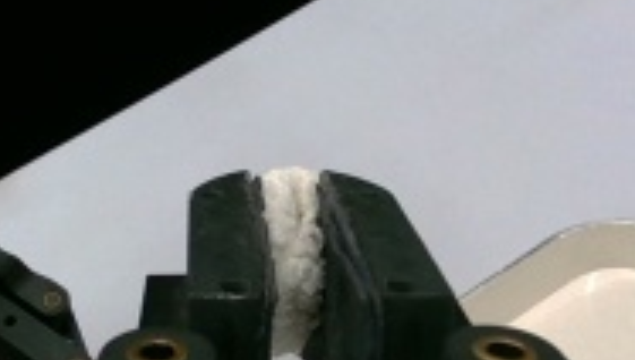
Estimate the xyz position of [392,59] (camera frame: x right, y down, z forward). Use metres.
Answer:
(0.044, -0.074, 0.468)

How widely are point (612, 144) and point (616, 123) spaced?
0.015 metres

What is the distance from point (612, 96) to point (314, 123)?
15.7cm

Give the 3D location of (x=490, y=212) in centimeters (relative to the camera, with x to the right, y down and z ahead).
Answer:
(7.3, 1.4, 33.3)

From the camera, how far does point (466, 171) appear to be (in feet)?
1.177

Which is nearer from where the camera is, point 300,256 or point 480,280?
point 300,256

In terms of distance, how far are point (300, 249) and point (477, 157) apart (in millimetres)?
270

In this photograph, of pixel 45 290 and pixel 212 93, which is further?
pixel 212 93

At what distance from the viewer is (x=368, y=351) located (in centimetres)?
8.1

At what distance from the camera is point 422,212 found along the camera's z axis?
34.7 centimetres

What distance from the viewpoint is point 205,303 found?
78 mm

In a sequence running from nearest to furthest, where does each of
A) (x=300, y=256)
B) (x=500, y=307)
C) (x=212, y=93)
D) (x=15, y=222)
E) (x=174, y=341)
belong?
(x=174, y=341), (x=300, y=256), (x=500, y=307), (x=15, y=222), (x=212, y=93)

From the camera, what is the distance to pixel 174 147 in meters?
0.474

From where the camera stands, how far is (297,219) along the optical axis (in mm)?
114

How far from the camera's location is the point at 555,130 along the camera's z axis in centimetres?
36.1

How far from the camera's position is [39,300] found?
0.199 metres

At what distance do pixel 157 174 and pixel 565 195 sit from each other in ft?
0.785

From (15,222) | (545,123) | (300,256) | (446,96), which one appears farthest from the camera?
(15,222)

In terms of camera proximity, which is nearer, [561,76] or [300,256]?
[300,256]

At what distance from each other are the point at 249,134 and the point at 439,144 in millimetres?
126

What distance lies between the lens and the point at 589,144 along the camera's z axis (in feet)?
1.135

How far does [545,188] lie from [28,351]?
229 millimetres

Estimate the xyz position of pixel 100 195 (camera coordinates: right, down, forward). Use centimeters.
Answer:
(-13.9, 1.0, 45.6)
